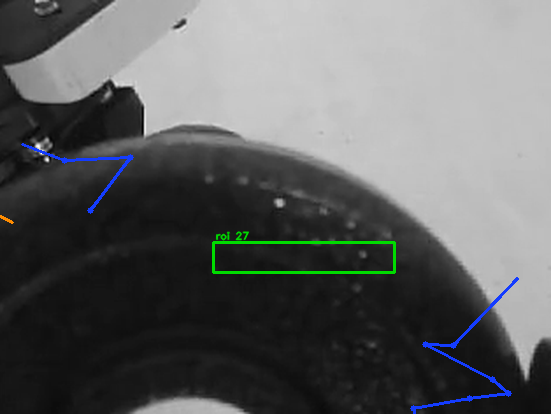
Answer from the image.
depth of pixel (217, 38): 60.0 cm
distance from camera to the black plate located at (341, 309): 9.7 cm
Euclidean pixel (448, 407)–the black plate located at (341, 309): 1.7 cm
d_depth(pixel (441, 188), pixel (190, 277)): 39.7 cm
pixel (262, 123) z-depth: 53.4 cm
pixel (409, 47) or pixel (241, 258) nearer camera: Pixel (241, 258)
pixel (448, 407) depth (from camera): 10.1 cm
